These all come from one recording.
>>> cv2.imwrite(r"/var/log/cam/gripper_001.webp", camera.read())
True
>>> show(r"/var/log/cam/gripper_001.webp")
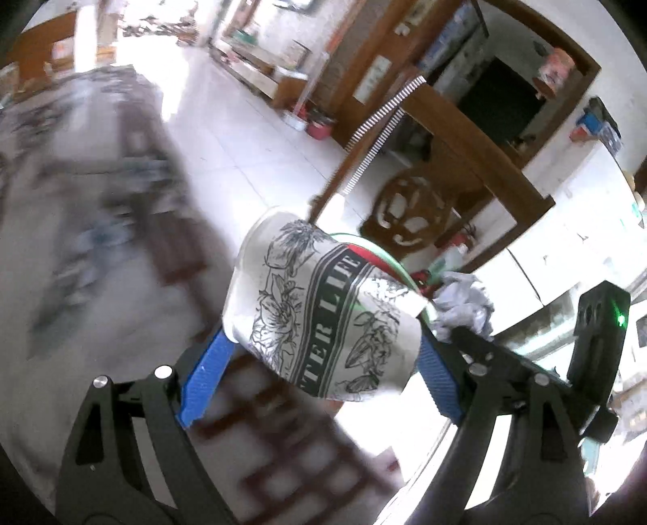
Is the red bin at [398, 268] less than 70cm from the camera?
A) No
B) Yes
B) Yes

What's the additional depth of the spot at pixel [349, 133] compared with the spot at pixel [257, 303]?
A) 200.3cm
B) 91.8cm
A) 200.3cm

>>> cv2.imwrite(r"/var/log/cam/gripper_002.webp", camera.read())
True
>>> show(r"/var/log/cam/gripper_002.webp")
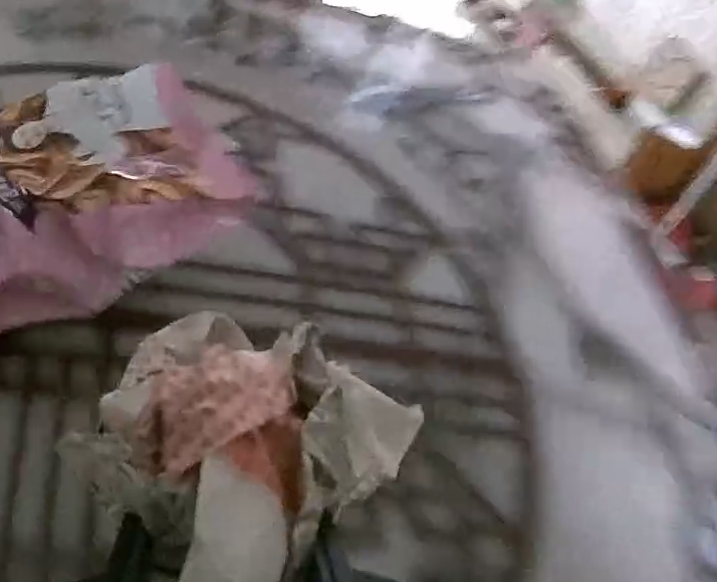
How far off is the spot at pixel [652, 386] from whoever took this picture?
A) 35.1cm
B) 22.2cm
A) 35.1cm

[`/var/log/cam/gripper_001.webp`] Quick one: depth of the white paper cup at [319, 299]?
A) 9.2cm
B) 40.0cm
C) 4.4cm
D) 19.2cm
A) 9.2cm

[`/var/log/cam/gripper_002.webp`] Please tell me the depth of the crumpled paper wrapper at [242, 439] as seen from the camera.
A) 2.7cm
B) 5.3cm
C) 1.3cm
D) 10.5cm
D) 10.5cm

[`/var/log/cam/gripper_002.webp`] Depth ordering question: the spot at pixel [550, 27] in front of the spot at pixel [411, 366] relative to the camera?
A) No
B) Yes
A) No

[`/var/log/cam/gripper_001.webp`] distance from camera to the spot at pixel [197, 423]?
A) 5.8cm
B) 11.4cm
B) 11.4cm

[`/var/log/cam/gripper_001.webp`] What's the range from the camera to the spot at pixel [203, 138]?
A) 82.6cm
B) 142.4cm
B) 142.4cm

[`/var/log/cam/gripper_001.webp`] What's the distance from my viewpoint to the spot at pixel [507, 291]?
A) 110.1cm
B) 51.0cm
A) 110.1cm

